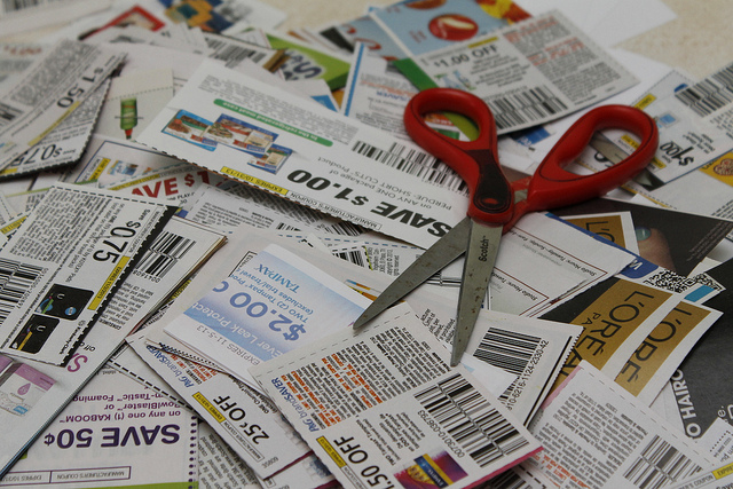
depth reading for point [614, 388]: 43cm
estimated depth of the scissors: 49cm
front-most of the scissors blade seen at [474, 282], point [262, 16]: the scissors blade seen at [474, 282]
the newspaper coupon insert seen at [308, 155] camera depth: 52cm
